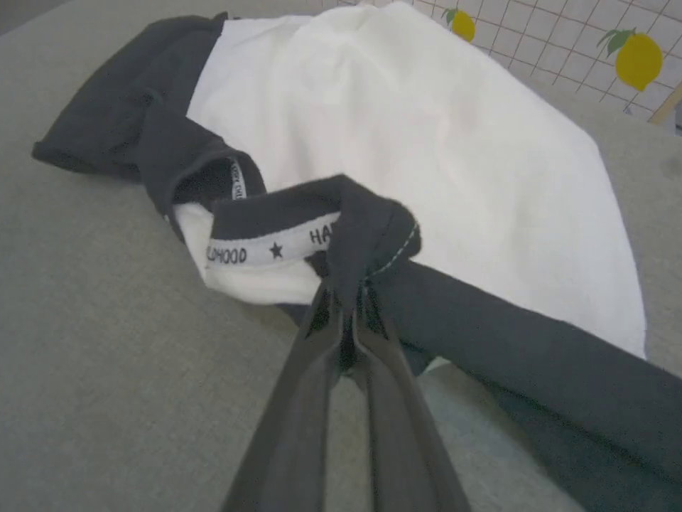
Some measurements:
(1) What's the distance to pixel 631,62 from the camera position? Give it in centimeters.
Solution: Roughly 62.6 cm.
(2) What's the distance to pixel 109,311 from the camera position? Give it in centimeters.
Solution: Roughly 18.4 cm.
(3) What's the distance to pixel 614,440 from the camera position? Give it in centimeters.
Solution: Roughly 14.5 cm.
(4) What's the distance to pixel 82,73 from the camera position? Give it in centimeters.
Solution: Roughly 28.6 cm.
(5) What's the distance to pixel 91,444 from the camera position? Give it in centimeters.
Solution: Roughly 15.8 cm.
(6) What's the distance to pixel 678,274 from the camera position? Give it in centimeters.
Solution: Roughly 19.9 cm.
